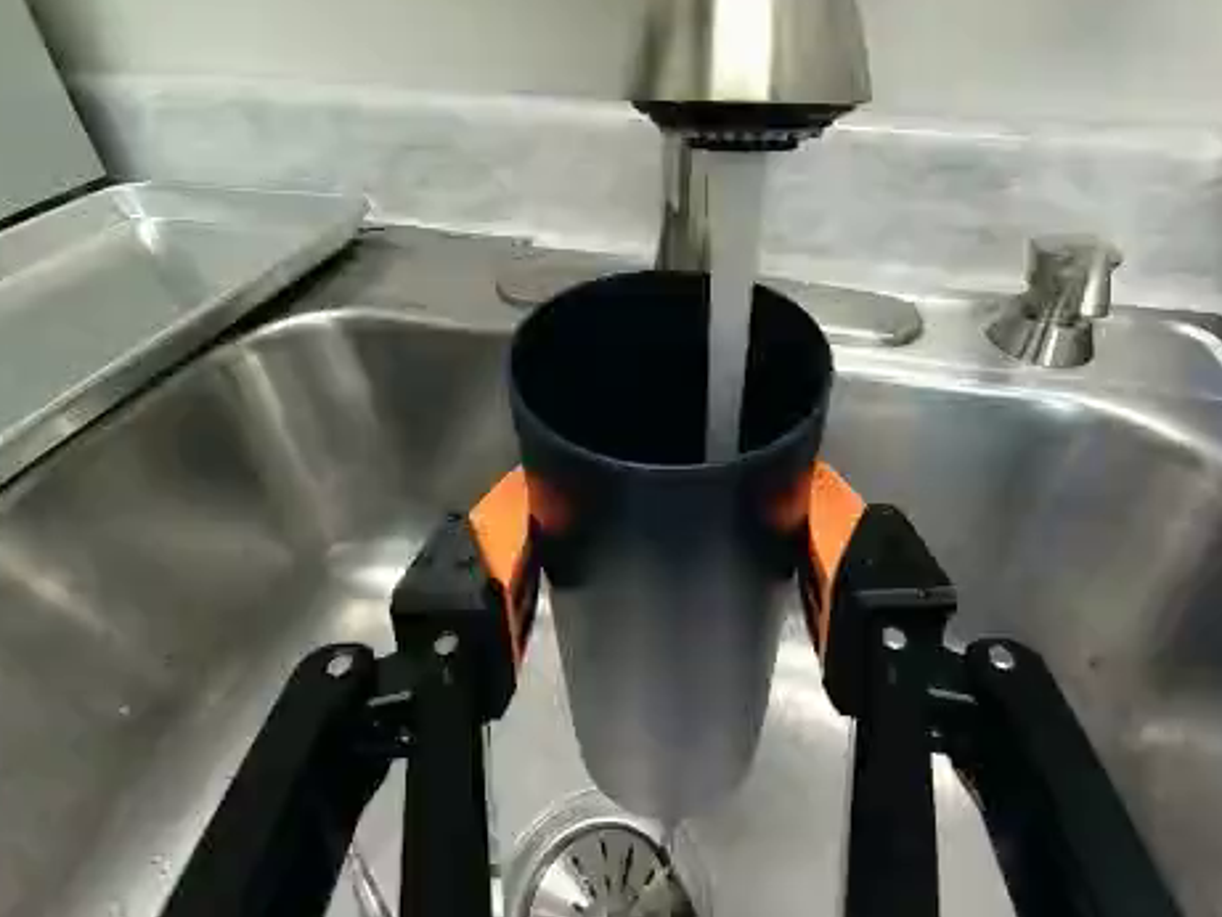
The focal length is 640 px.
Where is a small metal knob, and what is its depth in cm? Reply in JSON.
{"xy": [1061, 298], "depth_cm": 32.5}
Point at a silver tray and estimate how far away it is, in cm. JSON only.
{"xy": [152, 276], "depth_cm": 43.4}
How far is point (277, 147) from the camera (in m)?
0.487
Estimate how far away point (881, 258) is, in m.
0.429
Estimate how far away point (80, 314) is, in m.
0.397
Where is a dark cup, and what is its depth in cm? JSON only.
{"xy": [661, 634], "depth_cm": 13.5}
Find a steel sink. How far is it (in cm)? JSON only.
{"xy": [1167, 581], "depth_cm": 30.7}
